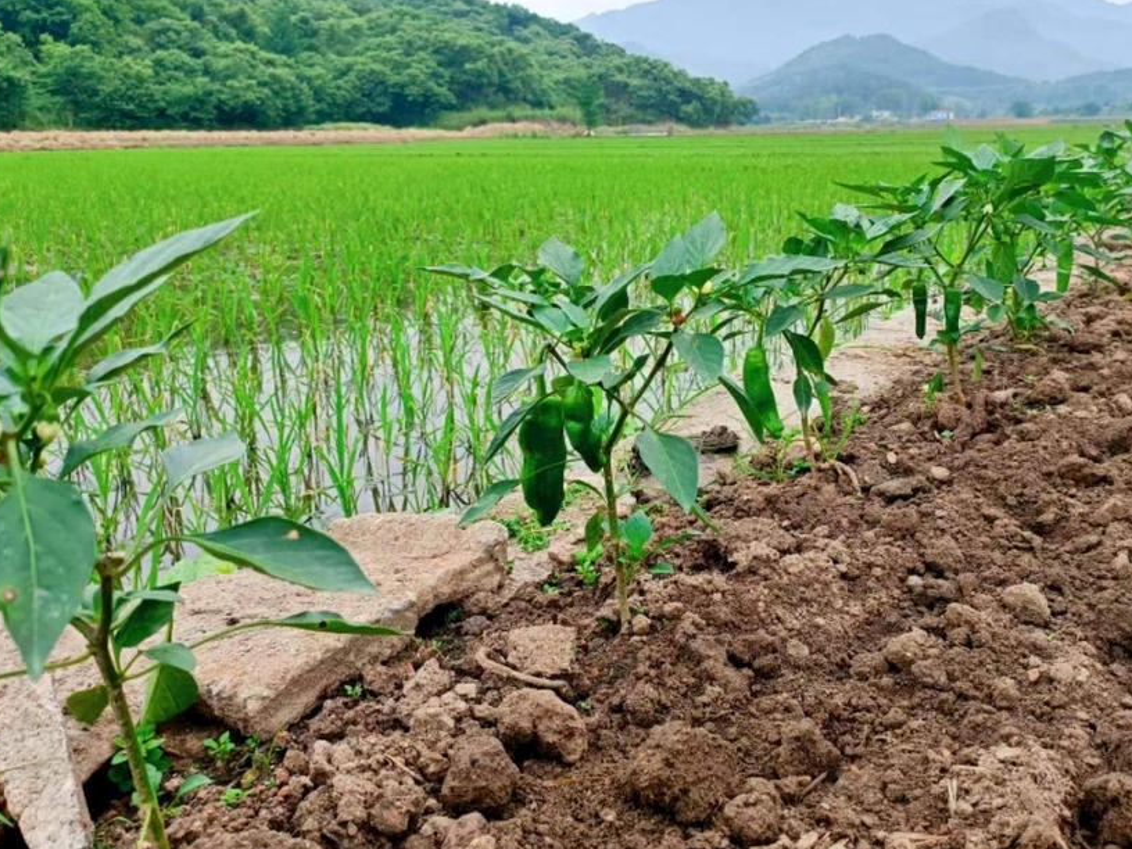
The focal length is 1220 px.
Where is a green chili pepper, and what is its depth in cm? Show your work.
Position in the image: (544, 459)
Edges: (544, 526), (550, 394)
Apparent span = √((550 - 544)² + (526 - 394)²) = 132 px
Real span ≈ 10.5 cm
Distance from the camera = focal length × real span / apparent span = 1220 × 10.5 / 132 = 97.0 cm
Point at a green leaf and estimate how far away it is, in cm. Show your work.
Position in the image: (33, 561)
Edges: (32, 677), (35, 476)
Apparent span = √((35 - 32)² + (677 - 476)²) = 201 px
Real span ≈ 9.3 cm
Distance from the camera = focal length × real span / apparent span = 1220 × 9.3 / 201 = 56.4 cm
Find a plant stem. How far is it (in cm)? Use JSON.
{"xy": [132, 740], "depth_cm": 73.6}
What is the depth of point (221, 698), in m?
0.92
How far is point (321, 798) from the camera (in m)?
0.84
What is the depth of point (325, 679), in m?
0.98
